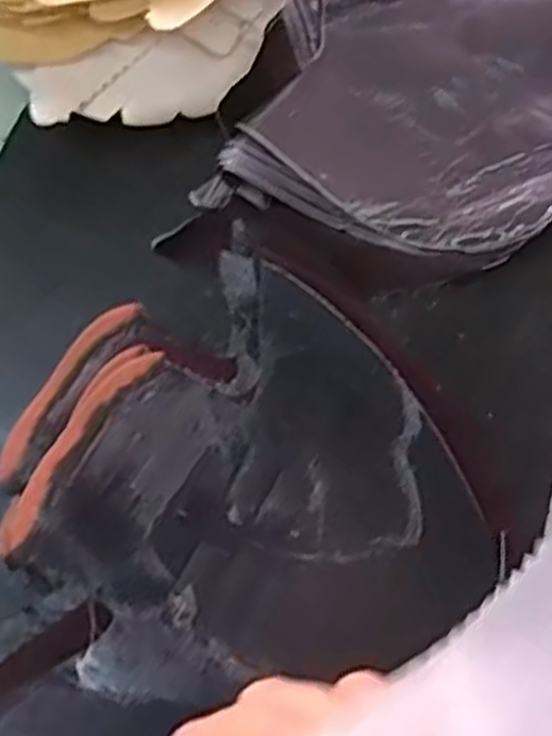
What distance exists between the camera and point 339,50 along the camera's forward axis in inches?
14.40

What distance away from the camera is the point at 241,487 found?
345 mm

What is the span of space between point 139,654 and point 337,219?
7.43 inches

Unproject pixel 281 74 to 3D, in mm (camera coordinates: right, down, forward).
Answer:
(2, -138, 372)

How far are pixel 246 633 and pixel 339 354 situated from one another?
11.0 centimetres

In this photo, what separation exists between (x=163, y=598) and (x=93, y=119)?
216mm

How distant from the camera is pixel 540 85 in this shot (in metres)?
0.37

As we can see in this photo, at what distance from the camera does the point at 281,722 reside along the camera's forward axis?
0.678 ft

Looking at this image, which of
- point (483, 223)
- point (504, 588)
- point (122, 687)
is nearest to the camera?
point (504, 588)

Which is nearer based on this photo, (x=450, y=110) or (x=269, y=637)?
(x=269, y=637)

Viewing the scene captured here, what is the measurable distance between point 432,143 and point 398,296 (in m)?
0.07

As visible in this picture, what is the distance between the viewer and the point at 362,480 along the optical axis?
1.102 feet

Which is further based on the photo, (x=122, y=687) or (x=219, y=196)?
(x=219, y=196)

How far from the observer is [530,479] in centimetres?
34.9

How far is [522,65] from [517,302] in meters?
0.12

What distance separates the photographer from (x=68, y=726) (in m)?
0.32

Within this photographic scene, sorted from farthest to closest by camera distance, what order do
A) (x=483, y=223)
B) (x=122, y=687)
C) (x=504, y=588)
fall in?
(x=483, y=223)
(x=122, y=687)
(x=504, y=588)

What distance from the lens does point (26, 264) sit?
412mm

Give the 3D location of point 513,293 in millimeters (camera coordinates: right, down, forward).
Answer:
(108, -34, 362)

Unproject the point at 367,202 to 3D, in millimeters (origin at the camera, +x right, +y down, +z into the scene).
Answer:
(42, -77, 373)

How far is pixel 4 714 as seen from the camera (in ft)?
1.06

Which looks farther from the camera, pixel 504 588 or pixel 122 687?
pixel 122 687

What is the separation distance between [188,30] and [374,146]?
112mm
